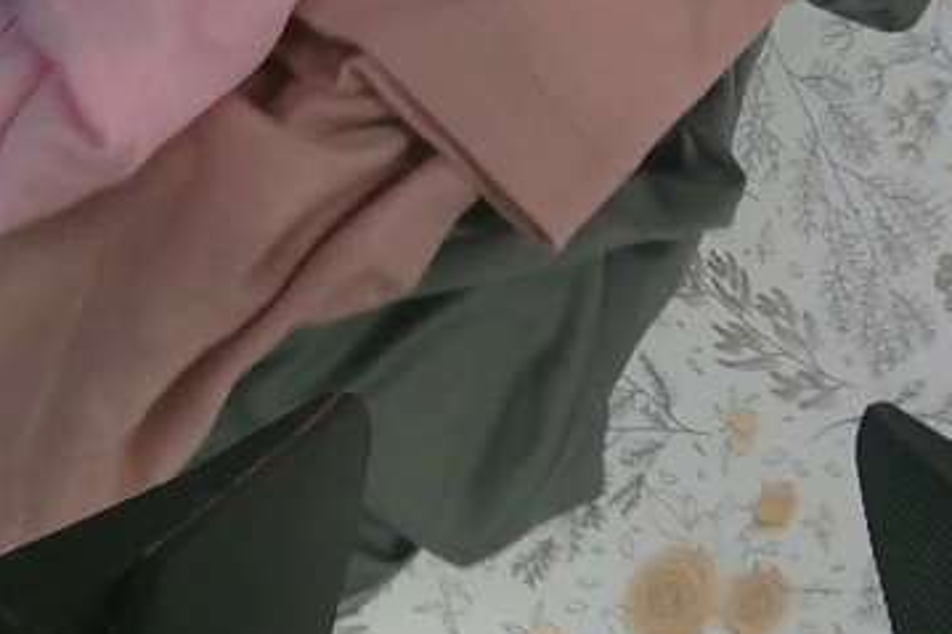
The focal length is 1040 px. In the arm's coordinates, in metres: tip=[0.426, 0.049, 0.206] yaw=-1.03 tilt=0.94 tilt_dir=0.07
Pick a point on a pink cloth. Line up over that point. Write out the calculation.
Pink cloth: pixel (478, 54)
Going straight down, the gripper lands at: (368, 343)
Error right in the image ≈ 0.004 m
Error up in the image ≈ 0.058 m
Image right, in the arm's axes = (cos(yaw), sin(yaw)) = (cos(-1.03), sin(-1.03)) = (0.515, -0.857)
Image up, in the arm's axes = (-sin(yaw), cos(yaw)) = (0.857, 0.515)
Move = error right × image right + error up × image up = 0.004 × (0.515, -0.857) + 0.058 × (0.857, 0.515) = (0.052, 0.026) m
New position = tip + move = (0.426, 0.049) + (0.052, 0.026) = (0.478, 0.075) m
Length of the move = √(0.052² + 0.026²) = 0.058 m
Already lined up (within 0.02 m)? 0.058 ≥ 0.02, so no
